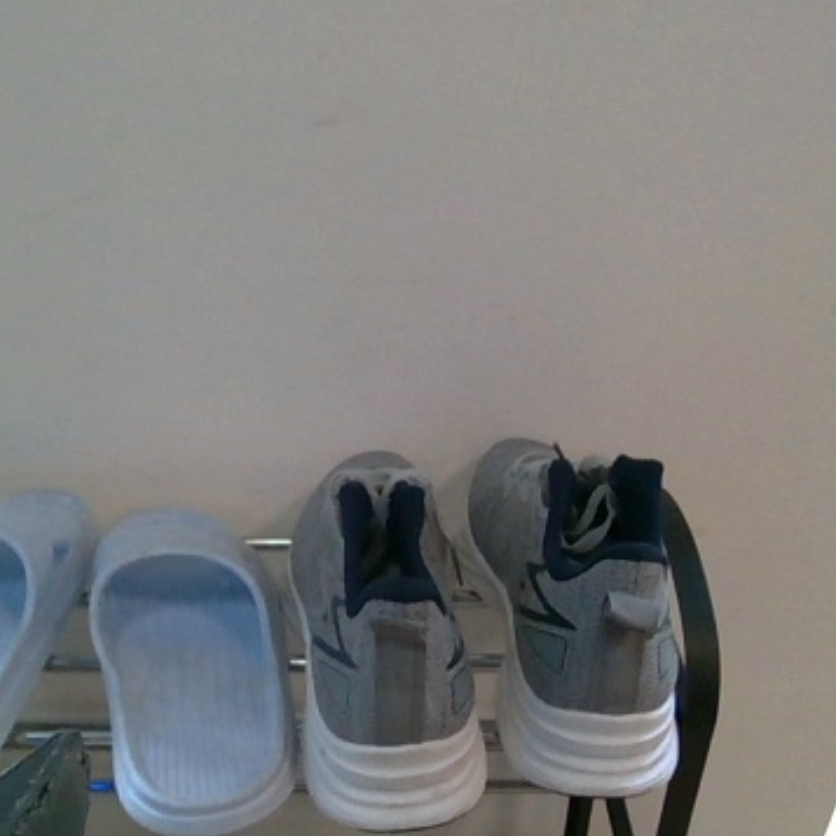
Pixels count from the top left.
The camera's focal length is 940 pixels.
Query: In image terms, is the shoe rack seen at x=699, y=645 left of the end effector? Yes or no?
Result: no
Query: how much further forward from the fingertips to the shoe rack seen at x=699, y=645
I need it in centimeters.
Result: 28.0
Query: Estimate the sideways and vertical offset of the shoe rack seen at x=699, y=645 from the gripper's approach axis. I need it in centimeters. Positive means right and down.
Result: [13.0, 18.4]
